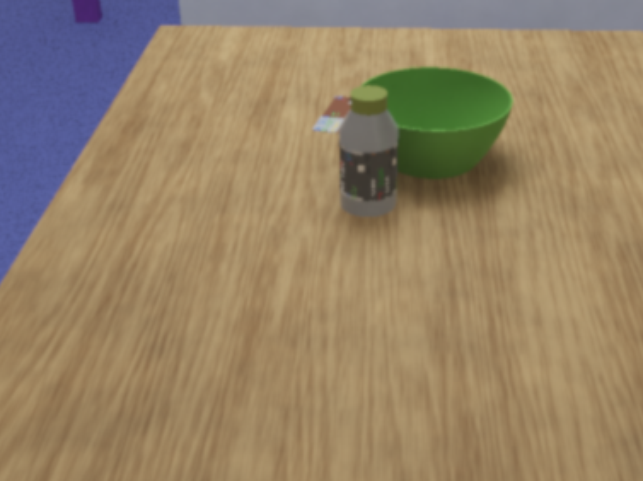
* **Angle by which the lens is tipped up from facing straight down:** 58°
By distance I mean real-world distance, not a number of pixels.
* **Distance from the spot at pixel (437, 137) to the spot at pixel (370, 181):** 7.3 centimetres
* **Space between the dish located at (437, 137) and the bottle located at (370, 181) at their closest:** 0.9 centimetres
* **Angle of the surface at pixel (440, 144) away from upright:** 17°
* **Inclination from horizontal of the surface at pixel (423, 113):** 60°
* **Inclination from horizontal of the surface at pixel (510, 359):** 0°
